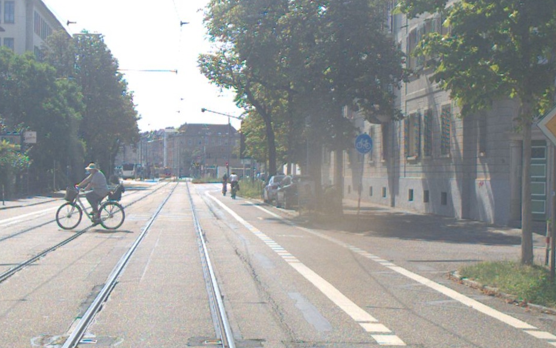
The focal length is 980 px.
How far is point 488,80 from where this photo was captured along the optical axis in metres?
15.8

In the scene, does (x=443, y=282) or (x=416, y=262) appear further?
(x=416, y=262)

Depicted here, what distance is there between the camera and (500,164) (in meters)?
30.6

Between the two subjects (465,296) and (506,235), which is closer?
(465,296)

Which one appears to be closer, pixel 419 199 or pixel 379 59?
pixel 379 59

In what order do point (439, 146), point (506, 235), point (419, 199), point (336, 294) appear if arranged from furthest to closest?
point (419, 199) > point (439, 146) > point (506, 235) > point (336, 294)

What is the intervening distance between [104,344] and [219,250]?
34.6ft

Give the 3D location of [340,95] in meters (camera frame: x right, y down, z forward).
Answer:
(2.07, -2.47, 32.66)

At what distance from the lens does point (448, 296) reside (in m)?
13.1

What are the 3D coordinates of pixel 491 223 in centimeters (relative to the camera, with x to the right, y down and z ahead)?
(667, 146, 3095)

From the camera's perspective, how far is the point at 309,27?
34.0 metres

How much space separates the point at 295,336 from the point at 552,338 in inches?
104

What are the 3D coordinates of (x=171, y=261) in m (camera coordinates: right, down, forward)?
(-1.85, 1.45, 16.87)

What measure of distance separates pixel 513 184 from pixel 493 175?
1.01 meters

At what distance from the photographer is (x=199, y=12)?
41205mm

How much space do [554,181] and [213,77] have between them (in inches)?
1205

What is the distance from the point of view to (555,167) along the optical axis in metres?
28.9

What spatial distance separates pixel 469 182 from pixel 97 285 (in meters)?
22.0

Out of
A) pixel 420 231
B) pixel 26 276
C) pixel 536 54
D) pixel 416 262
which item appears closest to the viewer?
pixel 26 276

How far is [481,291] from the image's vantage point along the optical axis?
1391 centimetres

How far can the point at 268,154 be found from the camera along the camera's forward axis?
212ft

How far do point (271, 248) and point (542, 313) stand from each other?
904cm

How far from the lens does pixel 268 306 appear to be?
450 inches
